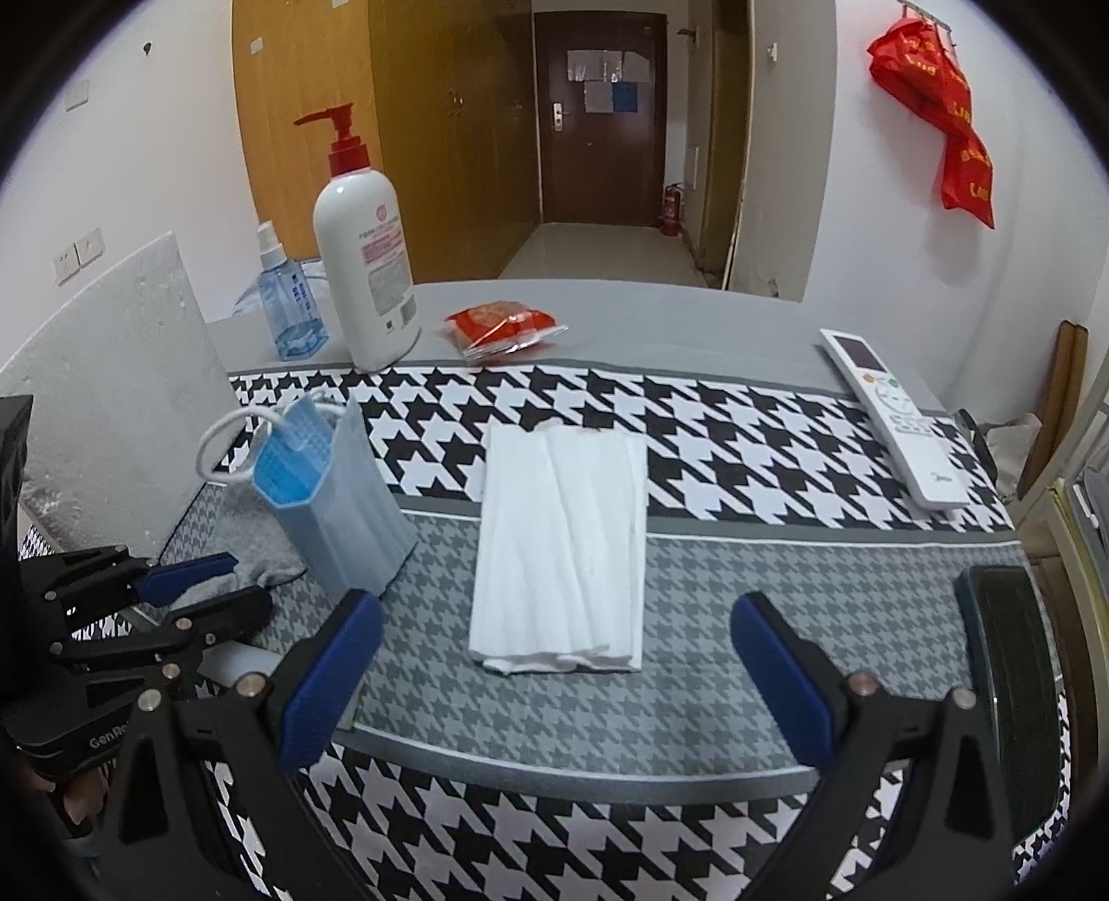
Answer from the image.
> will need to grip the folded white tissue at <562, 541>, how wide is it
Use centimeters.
About 6.7 centimeters across.
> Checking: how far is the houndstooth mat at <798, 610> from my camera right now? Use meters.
Roughly 0.153 meters.
